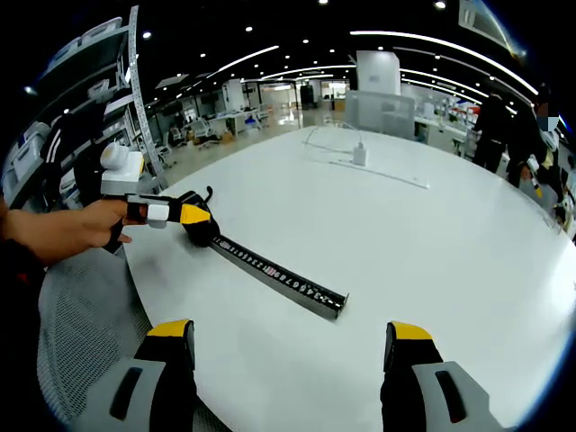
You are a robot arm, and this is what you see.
### From point (x=208, y=301), how far is point (x=243, y=287)? Measure in cm. Tell me briefly.
Estimated: 5.3 cm.

### Camera distance of point (x=274, y=180)? Measure in cm. Answer in a sentence.
It's 47.1 cm away.

### Who's farther from the camera here, point (x=208, y=301) or point (x=318, y=320)? Answer in a sentence.
It's point (x=208, y=301).

### depth of point (x=183, y=205)
Measure in cm. Answer in a sentence.
Its depth is about 24.4 cm.

### Can you tell if point (x=263, y=321) is more than 30 cm away from the camera?
No

### Compute the depth of point (x=370, y=220) in camera coordinates. Measure in cm. Tell me briefly.
31.4 cm or so.

### What depth does the camera see point (x=243, y=287) at? Measure in cm. Tell me briefly.
Looks like 24.1 cm.

### need distance point (x=318, y=320) to point (x=263, y=321)
Measure in cm. Tell me briefly.
Close to 6.3 cm.

